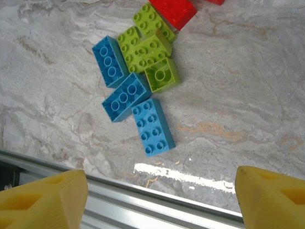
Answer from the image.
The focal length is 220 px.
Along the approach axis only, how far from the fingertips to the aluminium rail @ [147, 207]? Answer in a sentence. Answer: For the fingertips to be even with the aluminium rail @ [147, 207], the arm must advance 11.8 centimeters.
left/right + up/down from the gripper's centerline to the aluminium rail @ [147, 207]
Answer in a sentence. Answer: Pointing the fingers straight at the aluminium rail @ [147, 207] calls for a shift of 1.5 centimeters to the left and 17.3 centimeters down.
